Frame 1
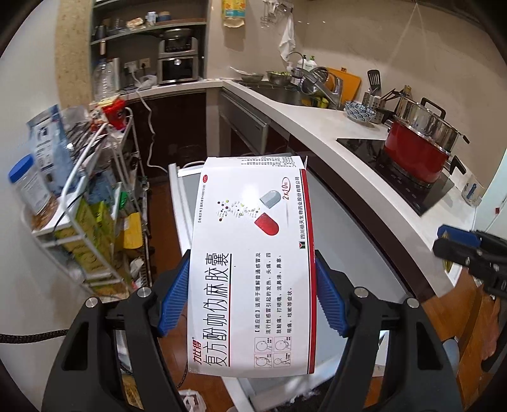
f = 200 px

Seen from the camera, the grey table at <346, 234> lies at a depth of 39cm.
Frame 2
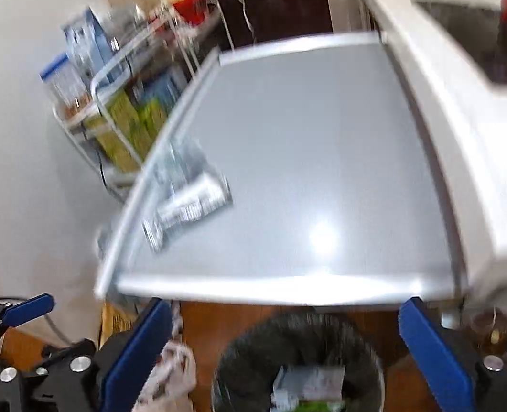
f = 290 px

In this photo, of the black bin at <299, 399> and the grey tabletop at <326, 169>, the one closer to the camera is the grey tabletop.
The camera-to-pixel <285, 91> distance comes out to 46cm.
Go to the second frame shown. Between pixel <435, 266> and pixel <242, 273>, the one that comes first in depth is pixel <435, 266>.
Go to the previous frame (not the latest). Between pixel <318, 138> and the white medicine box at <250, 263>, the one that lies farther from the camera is pixel <318, 138>.
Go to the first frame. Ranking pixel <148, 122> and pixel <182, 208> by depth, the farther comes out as pixel <148, 122>.
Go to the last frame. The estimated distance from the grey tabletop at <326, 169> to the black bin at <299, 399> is 47cm.
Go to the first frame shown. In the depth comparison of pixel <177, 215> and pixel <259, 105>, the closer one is pixel <177, 215>.
